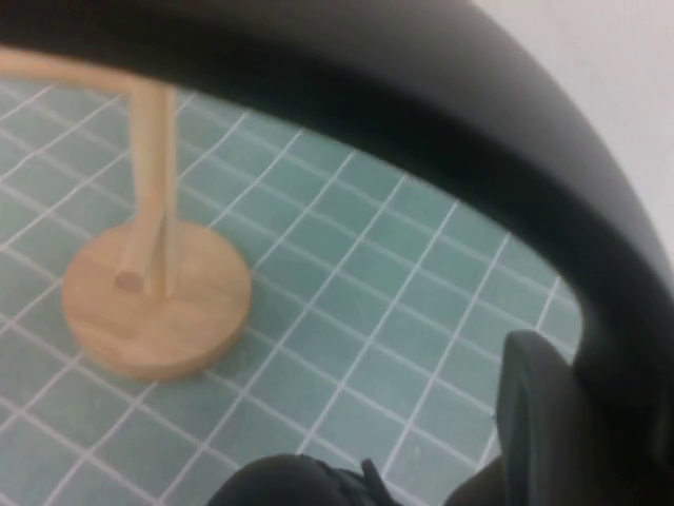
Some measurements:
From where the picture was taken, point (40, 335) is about 43.4cm away.
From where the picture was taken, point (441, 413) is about 45.6cm away.
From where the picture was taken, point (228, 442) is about 41.3cm away.
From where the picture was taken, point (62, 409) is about 39.8cm away.
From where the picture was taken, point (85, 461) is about 37.9cm away.
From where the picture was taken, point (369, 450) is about 42.6cm away.
